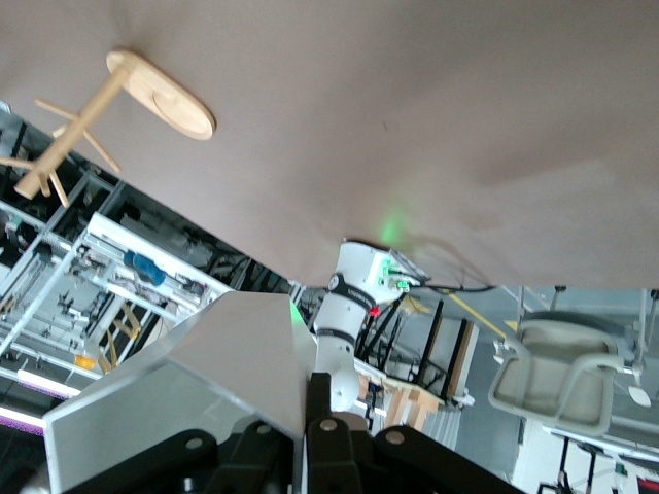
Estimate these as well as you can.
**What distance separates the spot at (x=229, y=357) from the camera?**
138 mm

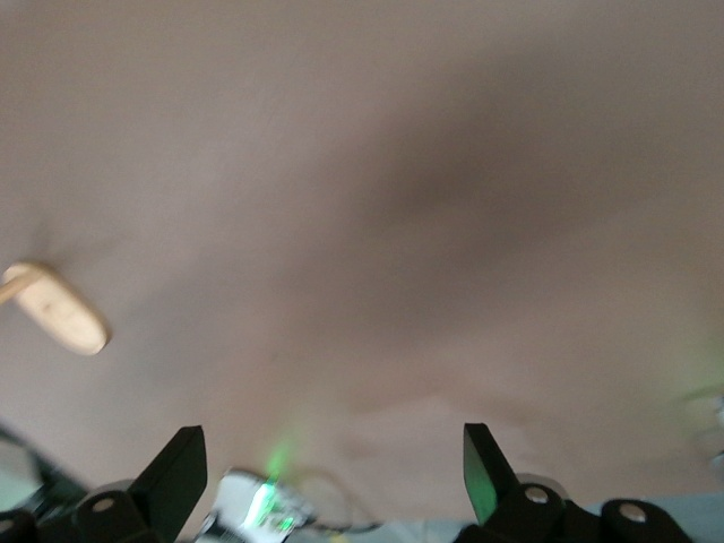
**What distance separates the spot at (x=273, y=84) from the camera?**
480 mm

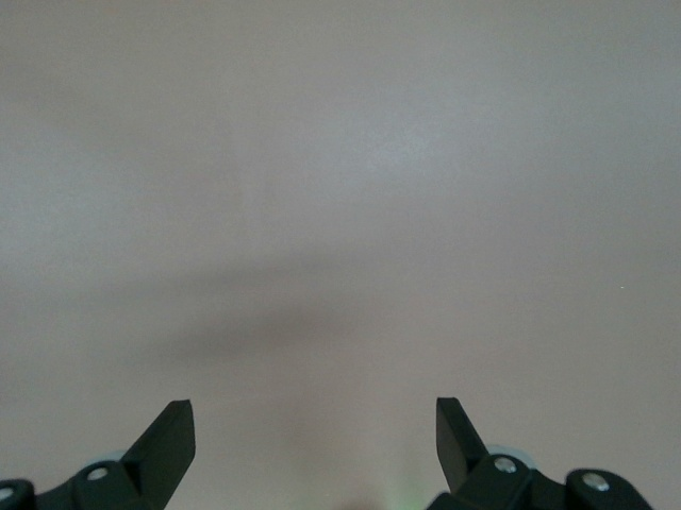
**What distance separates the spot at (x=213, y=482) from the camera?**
699 mm

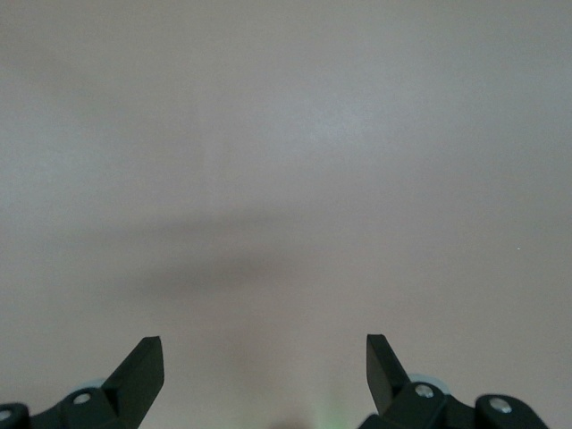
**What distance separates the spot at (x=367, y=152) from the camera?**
616 mm

